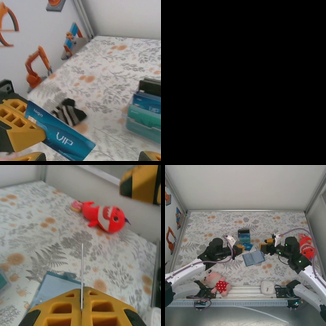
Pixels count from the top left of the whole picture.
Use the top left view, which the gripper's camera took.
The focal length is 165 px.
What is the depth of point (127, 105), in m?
0.466
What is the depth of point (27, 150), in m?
0.494
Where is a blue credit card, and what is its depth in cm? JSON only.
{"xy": [59, 140], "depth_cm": 18.7}
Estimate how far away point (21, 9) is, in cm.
67.6
